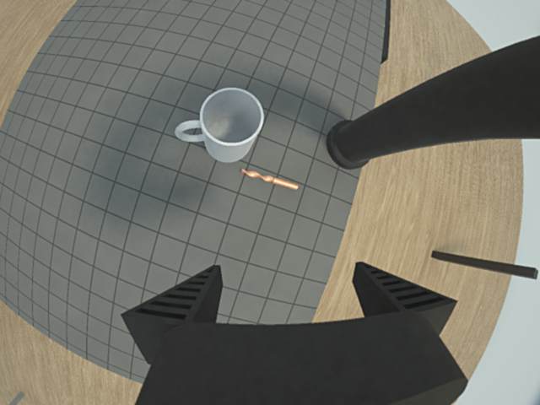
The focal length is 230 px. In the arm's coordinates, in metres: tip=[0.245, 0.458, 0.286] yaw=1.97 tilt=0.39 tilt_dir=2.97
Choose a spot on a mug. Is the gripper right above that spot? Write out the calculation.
Mug: pixel (226, 124)
Spot straight below the gripper: (243, 230)
Offset right in the picture ≈ -0.028 m
Offset up in the picture ≈ 0.168 m
Picture right, in the arm's axes = (cos(yaw), sin(yaw)) = (cos(1.97), sin(1.97)) = (-0.389, 0.921)
Picture up, in the arm's axes = (-sin(yaw), cos(yaw)) = (-0.921, -0.389)
Move = offset right × picture right + offset up × picture up = -0.028 × (-0.389, 0.921) + 0.168 × (-0.921, -0.389) = (-0.144, -0.091) m
Target = tip + move = (0.245, 0.458) + (-0.144, -0.091) = (0.101, 0.367) m
Length of the move = √((-0.144)² + (-0.091)²) = 0.170 m
Lined up (within 0.02 m)? 0.170 ≥ 0.02, so no
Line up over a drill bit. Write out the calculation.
Drill bit: pixel (272, 180)
Spot straight below the gripper: (243, 230)
Offset right in the picture ≈ 0.044 m
Offset up in the picture ≈ 0.079 m
Picture right, in the arm's axes = (cos(yaw), sin(yaw)) = (cos(1.97), sin(1.97)) = (-0.389, 0.921)
Picture up, in the arm's axes = (-sin(yaw), cos(yaw)) = (-0.921, -0.389)
Move = offset right × picture right + offset up × picture up = 0.044 × (-0.389, 0.921) + 0.079 × (-0.921, -0.389) = (-0.090, 0.010) m
Target = tip + move = (0.245, 0.458) + (-0.090, 0.010) = (0.155, 0.468) m
Length of the move = √((-0.090)² + 0.010²) = 0.091 m
Lined up before the move (within 0.02 m)? 0.091 ≥ 0.02, so no
